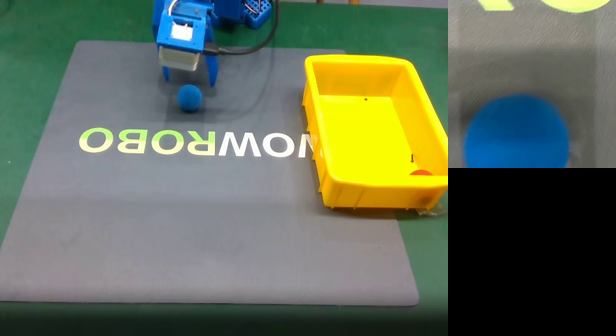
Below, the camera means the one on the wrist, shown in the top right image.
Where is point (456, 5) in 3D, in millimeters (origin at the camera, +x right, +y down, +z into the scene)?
(-29, -30, 92)

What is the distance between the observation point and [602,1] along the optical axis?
95 millimetres

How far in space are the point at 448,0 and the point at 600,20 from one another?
0.198 ft

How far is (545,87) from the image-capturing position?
0.09 metres

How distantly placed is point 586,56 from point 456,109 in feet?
0.19

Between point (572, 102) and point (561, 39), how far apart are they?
0.03 metres

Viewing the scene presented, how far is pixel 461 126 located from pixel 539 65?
39 mm

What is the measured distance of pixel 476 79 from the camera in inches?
3.61

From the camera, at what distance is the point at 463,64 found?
0.300ft

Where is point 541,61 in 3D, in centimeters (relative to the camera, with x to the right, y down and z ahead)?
(0.4, -0.9, 9.3)

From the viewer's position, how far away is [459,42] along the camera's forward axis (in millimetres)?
92

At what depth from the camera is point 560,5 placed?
9.4 cm

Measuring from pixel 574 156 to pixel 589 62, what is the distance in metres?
0.04

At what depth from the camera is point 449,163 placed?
0.296ft

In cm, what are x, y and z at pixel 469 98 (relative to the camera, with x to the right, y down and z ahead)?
(-2.5, 0.6, 9.1)

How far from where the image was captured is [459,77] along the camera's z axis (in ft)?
0.30

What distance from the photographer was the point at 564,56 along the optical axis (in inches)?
3.69
